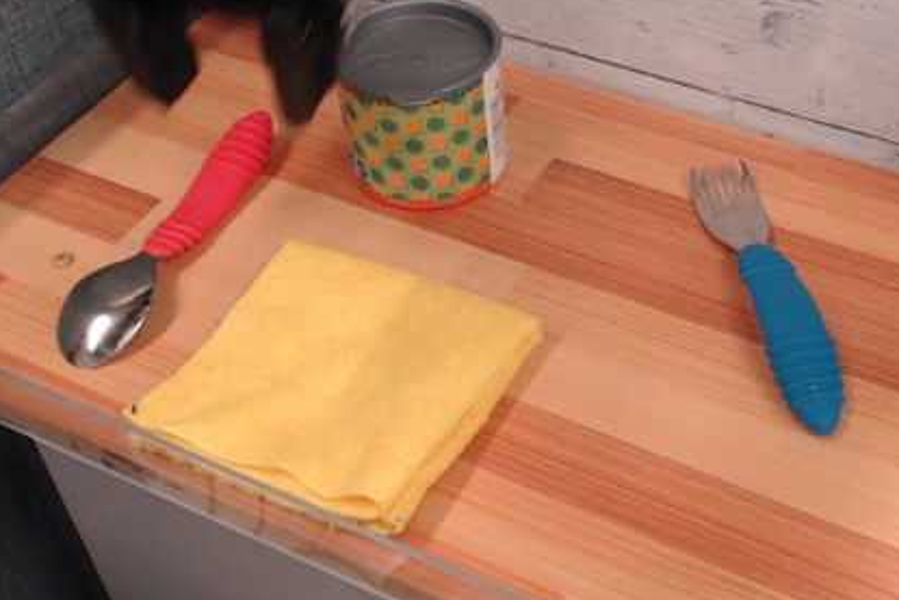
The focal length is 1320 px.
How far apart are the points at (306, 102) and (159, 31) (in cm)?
6.2
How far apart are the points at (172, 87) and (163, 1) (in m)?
0.040
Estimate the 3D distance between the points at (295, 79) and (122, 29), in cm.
6.3
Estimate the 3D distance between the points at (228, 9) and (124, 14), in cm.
3.5
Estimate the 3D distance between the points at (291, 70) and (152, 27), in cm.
6.0
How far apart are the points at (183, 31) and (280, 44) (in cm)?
6.6
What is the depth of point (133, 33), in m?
0.445
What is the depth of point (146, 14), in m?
0.451
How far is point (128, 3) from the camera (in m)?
0.440
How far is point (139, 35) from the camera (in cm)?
44.9
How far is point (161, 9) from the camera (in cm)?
46.1
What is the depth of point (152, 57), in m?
0.459
